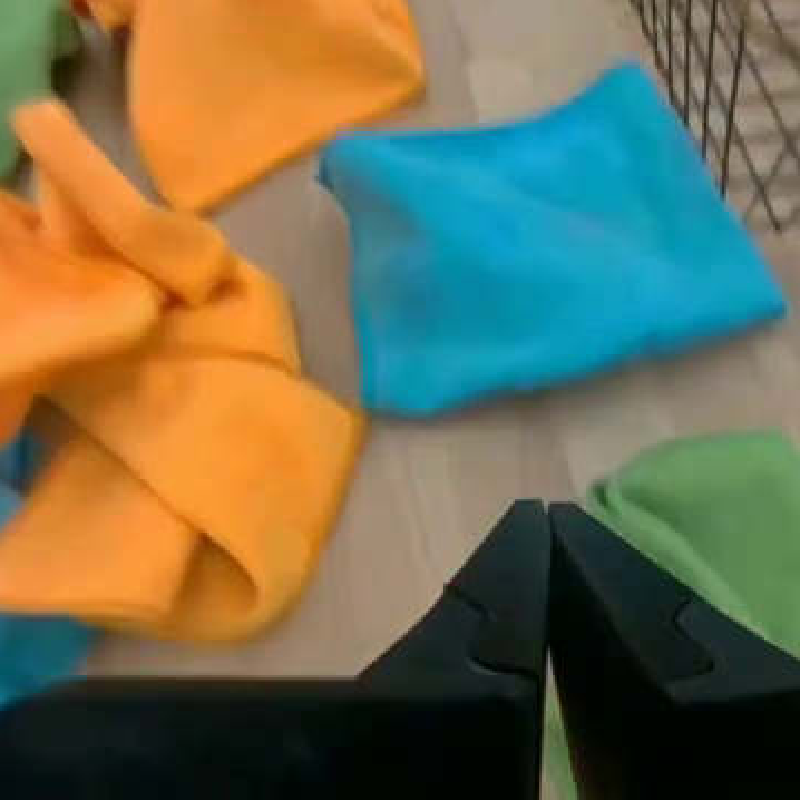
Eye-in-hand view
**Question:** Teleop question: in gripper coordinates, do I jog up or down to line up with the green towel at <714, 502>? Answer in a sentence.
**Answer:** In the gripper's own frame, the vertical direction toward the green towel at <714, 502> is down.

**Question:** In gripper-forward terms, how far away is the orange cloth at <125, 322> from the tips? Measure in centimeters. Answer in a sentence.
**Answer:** Only counting the approach direction, the orange cloth at <125, 322> is forward of the fingertip plane by 16.9 centimeters.

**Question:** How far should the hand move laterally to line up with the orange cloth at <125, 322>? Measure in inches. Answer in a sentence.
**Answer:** Measured sideways from the fingers, the position of the orange cloth at <125, 322> is 5.7 inches left.

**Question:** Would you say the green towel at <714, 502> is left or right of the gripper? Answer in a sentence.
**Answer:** Relative to the gripper, the green towel at <714, 502> is on the right.

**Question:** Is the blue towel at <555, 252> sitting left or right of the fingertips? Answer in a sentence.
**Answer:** To center on the blue towel at <555, 252>, the arm must translate right.

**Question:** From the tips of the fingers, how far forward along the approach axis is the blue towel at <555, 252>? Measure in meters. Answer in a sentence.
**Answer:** The blue towel at <555, 252> lies ahead of the gripper tips, along the gripper axis, by 0.201 meters.

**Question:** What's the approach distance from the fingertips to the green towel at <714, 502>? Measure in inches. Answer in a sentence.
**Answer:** To be level with the green towel at <714, 502>, the gripper must still advance 5.1 inches.

